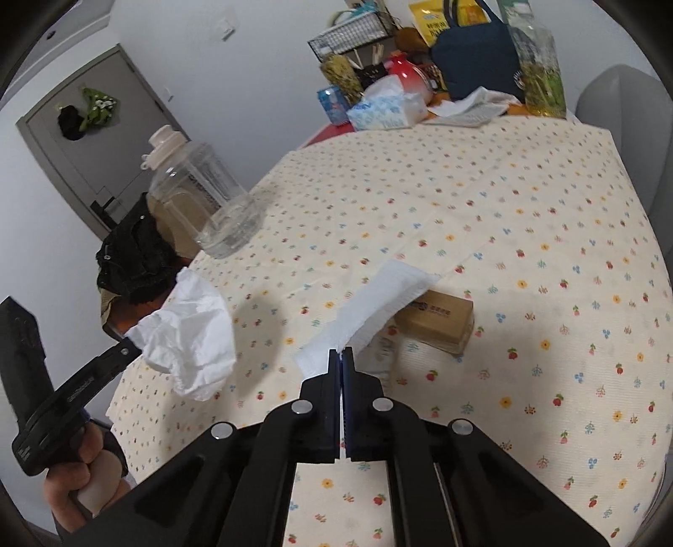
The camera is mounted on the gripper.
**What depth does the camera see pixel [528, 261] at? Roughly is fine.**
16cm

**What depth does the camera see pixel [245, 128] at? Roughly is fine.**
111cm

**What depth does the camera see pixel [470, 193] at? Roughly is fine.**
23cm

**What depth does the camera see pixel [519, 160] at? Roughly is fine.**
23cm

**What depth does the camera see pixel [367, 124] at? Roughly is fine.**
43cm

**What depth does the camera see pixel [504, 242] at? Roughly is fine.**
18cm

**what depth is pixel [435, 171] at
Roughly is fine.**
28cm

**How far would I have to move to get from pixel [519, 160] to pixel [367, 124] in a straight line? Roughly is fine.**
31cm

